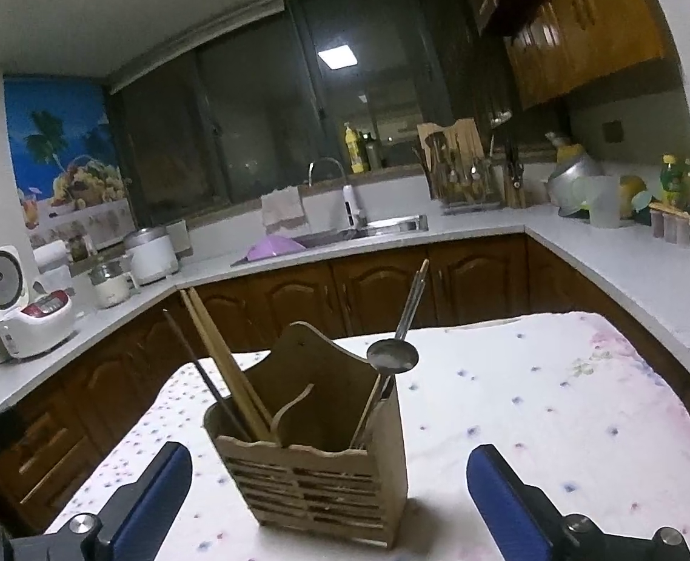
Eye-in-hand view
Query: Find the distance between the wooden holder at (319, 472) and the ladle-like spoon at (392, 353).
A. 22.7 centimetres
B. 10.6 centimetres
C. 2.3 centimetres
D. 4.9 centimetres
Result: B
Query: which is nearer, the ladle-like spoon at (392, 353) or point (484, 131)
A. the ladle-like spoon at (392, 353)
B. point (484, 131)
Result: A
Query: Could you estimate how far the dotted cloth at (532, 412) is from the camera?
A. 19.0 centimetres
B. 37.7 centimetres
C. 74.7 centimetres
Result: B
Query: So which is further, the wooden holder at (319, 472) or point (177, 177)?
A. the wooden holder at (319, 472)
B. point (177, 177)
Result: B
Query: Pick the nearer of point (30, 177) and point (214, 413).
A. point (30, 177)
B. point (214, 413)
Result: B
